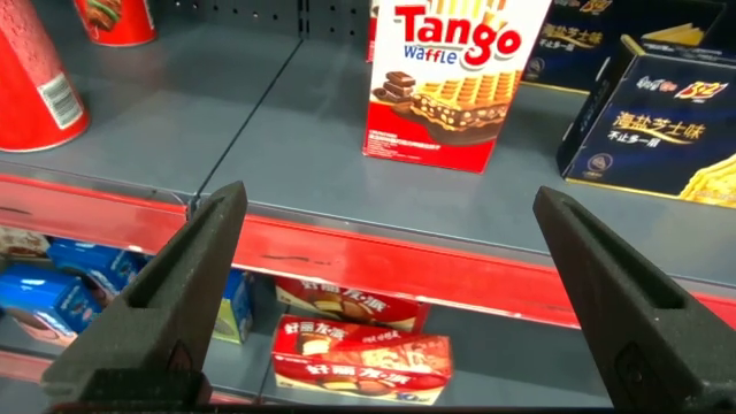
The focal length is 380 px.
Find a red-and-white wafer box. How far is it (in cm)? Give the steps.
Location: (443, 79)
Edge pixels: (372, 70), (516, 86)
Size in pixels = √((516 − 372)² + (86 − 70)²) = 145 px
Actual size ≈ 10.0 cm
Depth = focal length × actual size ÷ size in pixels = 380 × 10.0 ÷ 145 = 26.2 cm
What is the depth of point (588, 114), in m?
0.294
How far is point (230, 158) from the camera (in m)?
0.291
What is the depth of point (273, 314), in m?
0.642
